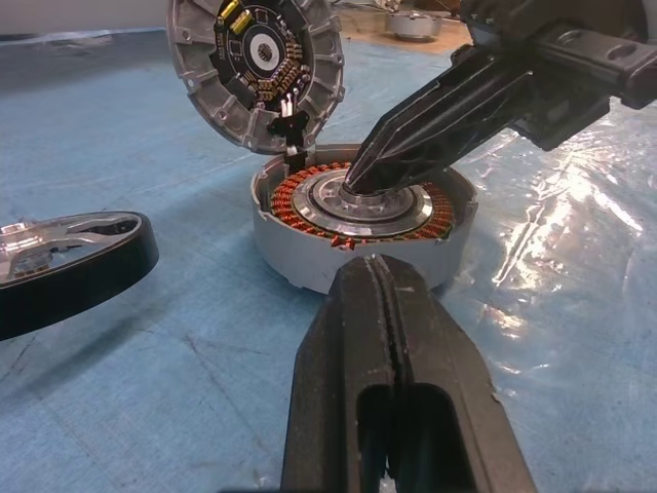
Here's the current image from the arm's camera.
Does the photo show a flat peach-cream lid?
no

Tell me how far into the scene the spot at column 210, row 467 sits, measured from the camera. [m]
approx. 0.106 meters

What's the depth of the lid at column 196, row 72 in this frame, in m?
approx. 0.160 meters

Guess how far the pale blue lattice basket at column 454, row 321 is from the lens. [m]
not in this picture

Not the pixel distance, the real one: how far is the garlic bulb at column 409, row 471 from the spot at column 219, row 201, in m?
not in this picture

